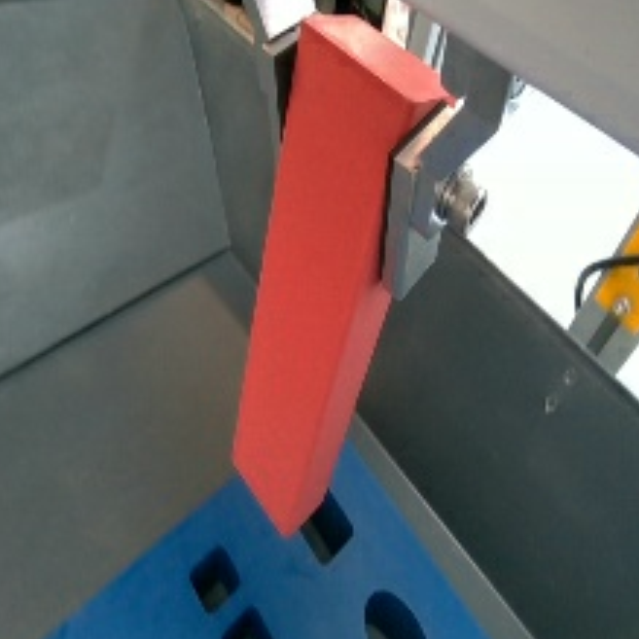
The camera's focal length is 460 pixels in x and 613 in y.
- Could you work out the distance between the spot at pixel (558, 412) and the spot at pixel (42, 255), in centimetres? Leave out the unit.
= 40.1
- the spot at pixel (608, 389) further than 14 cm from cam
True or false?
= true
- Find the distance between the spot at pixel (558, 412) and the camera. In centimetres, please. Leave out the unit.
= 29.1
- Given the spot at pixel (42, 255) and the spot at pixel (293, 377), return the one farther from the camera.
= spot at pixel (42, 255)
